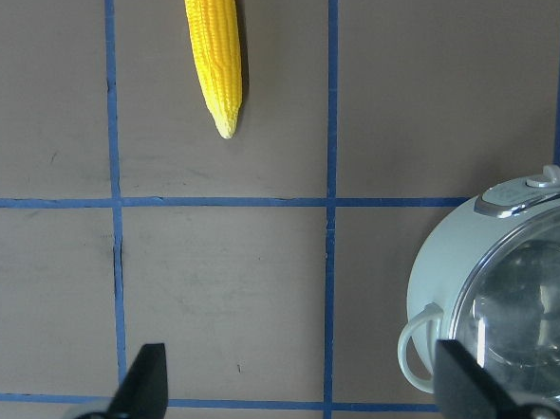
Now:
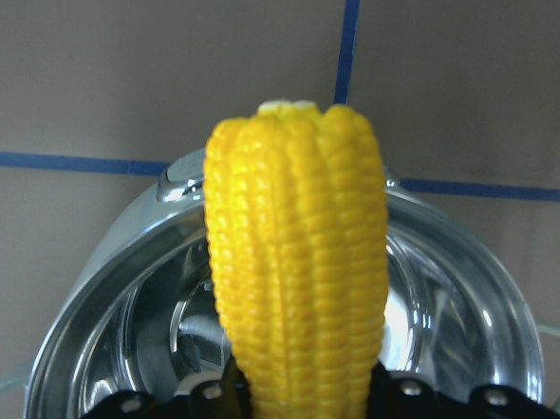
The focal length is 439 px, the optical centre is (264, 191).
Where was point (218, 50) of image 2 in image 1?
[475, 115]
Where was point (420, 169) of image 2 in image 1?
out of view
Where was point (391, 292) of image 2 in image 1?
out of view
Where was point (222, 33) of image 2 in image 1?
[477, 104]
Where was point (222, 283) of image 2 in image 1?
moved
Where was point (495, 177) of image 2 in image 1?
out of view
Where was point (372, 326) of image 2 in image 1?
moved
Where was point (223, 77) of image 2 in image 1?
[479, 131]
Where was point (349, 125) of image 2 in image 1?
moved
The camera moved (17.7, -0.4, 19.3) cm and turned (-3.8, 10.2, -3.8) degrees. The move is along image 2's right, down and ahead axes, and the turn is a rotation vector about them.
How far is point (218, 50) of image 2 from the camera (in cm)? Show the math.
Same point in image 1: (475, 115)
Lens distortion: small
Corrected for the turn = (475, 115) rotated by (3.8, -10.2, 3.8) degrees = (393, 102)
Parallax in x = 393 - 218 = 175 px
Pixels from centre = 393 - 264 = 129 px
Depth = (focal length * move right - pixels from centre * move ahead) / parallax = (439 * 17.7 - 129 * 19.3) / 175 = (7770.3 - 2489.7) / 175 = 5280.6 / 175 = 30.2 cm
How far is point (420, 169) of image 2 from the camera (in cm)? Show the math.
Same point in image 1: out of view, so can't triangulate
Estimated depth: about 33.3 cm
